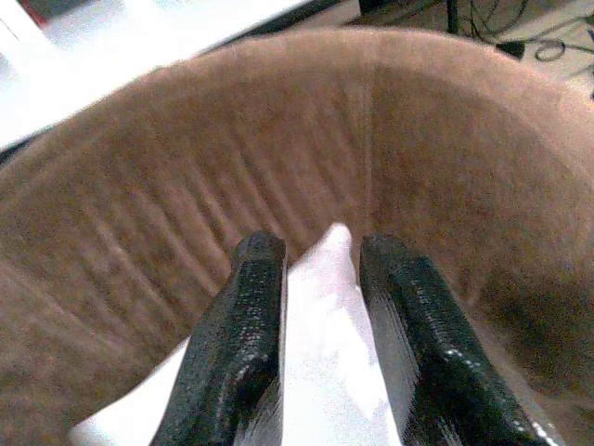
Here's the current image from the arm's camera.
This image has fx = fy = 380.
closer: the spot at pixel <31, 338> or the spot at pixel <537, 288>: The spot at pixel <537, 288>.
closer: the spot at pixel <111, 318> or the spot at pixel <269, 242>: The spot at pixel <269, 242>.
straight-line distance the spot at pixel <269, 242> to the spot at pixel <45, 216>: 41.6 centimetres.
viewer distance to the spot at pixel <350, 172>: 39.9 centimetres.
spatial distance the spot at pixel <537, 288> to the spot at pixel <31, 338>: 50.8 centimetres.
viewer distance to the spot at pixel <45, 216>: 40.7 centimetres.
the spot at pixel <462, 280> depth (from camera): 37.0 centimetres.
